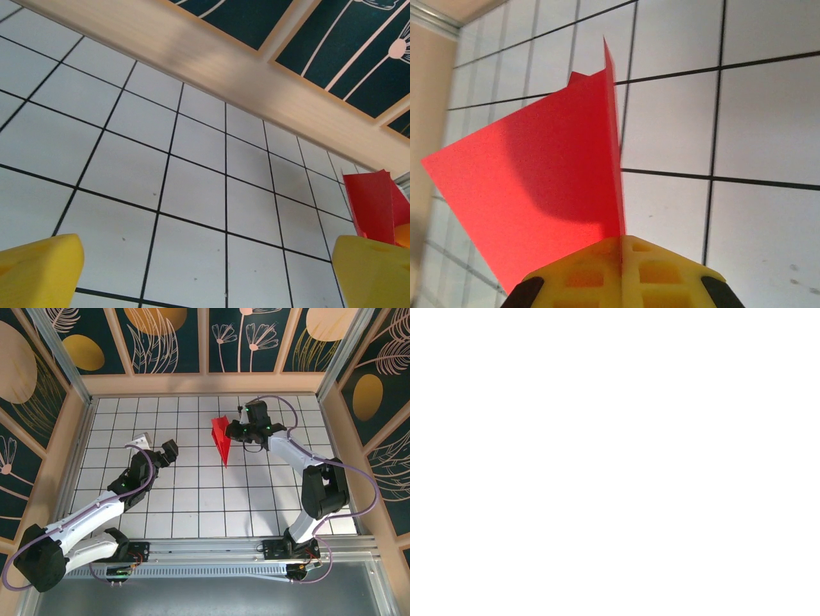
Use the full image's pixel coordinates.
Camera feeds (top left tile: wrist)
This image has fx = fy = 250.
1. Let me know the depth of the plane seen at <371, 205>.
25.6 cm
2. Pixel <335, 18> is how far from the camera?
45.8 cm
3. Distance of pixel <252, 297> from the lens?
30.9 cm
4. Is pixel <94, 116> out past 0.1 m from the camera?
yes
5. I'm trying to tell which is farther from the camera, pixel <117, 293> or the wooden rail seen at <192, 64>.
the wooden rail seen at <192, 64>
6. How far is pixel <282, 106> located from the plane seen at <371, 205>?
37.6 cm
